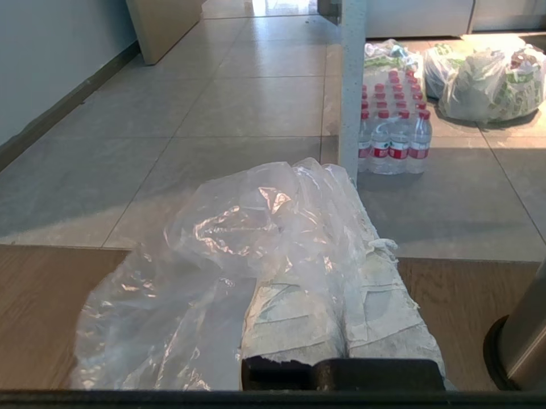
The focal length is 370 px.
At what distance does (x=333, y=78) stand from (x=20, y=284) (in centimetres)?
156.4

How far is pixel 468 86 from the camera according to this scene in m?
1.380

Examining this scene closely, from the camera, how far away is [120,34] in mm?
2235

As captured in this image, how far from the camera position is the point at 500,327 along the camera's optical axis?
0.758m

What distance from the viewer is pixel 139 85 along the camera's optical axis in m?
1.998

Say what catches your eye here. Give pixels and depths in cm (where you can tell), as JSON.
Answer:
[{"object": "small water bottles", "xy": [395, 133]}, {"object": "white bags", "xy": [492, 82], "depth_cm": 132.6}]

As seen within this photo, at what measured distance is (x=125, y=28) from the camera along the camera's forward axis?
89.57 inches

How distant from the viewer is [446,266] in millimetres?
919

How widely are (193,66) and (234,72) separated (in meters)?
0.290

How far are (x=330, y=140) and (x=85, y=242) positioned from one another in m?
0.900

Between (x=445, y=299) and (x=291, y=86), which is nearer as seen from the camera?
(x=445, y=299)

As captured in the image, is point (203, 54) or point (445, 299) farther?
point (203, 54)

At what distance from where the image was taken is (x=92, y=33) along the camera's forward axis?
198.0cm

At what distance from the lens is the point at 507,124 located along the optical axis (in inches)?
55.60

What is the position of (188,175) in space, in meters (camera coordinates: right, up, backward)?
(-0.299, 0.101, -1.318)

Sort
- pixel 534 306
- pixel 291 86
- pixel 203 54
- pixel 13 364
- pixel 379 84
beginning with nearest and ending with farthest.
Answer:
pixel 534 306 < pixel 13 364 < pixel 379 84 < pixel 291 86 < pixel 203 54

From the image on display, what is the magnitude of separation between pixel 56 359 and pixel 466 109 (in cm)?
154.1

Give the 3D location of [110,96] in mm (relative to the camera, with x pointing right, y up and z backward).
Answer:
(-830, 553, -1915)
